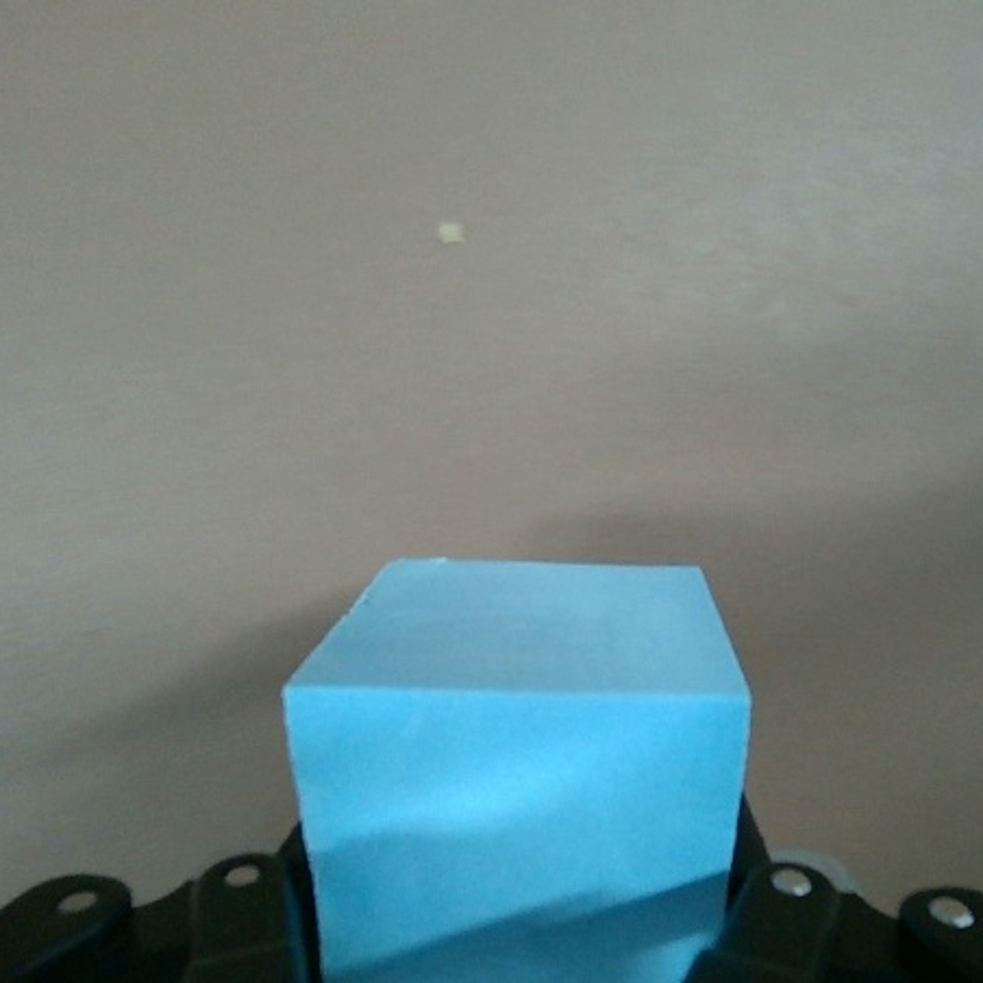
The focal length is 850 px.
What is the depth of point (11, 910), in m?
0.104
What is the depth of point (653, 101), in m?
0.230
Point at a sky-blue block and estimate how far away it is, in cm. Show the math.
Pixel: (520, 733)
Endpoints: (299, 792), (740, 792)
Size in pixels = 740 - 299 = 441 px
Real size ≈ 5.9 cm
Depth = focal length × real size / size in pixels = 850 × 5.9 / 441 = 11.4 cm
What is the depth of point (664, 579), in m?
0.165
